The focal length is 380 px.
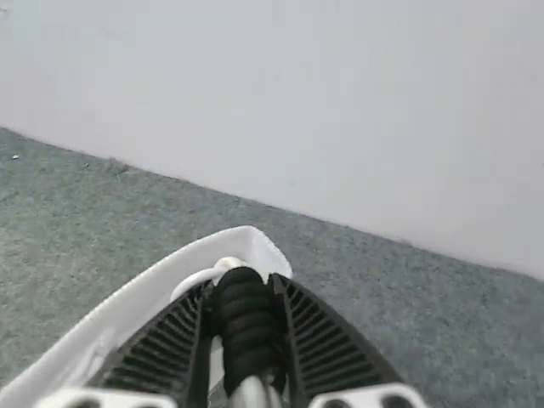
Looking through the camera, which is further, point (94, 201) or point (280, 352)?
point (94, 201)

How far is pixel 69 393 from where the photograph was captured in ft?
0.243

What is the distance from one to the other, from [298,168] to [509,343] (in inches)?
10.44

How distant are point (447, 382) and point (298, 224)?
8.47 inches

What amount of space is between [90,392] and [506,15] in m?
0.359

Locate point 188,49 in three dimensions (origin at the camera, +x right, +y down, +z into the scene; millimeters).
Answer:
(-94, -160, 398)

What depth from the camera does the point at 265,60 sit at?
381 mm

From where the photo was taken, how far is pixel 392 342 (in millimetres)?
328

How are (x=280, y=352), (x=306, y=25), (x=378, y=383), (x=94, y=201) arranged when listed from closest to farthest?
(x=378, y=383) → (x=280, y=352) → (x=306, y=25) → (x=94, y=201)

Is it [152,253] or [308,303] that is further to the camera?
[152,253]

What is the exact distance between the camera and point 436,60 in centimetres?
33.6

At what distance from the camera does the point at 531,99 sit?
0.331 meters

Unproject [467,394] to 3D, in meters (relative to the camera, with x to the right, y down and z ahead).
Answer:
(0.144, 0.146, 0.294)

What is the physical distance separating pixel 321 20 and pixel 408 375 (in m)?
0.309

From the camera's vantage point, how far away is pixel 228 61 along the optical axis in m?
0.393

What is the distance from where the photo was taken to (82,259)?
0.395 meters

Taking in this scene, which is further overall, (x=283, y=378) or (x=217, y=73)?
(x=217, y=73)

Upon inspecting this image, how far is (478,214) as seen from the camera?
409 mm

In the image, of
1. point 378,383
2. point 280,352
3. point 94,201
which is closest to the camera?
point 378,383

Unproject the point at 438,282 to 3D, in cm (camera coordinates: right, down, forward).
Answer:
(15.7, 7.7, 38.1)

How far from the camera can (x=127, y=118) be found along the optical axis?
47.1 cm

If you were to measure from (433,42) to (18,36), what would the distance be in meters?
0.454
